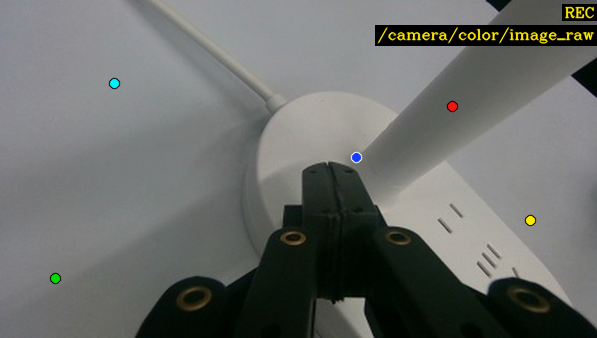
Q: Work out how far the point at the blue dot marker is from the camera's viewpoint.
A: 13.5 centimetres
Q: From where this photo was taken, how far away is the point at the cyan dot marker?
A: 14.5 centimetres
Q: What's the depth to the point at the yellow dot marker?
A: 21.1 centimetres
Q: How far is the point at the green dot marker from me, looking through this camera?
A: 10.2 centimetres
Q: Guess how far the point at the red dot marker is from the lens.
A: 8.5 centimetres
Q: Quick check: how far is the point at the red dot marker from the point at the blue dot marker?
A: 5.4 centimetres
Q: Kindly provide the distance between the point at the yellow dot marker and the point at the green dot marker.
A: 26.7 centimetres
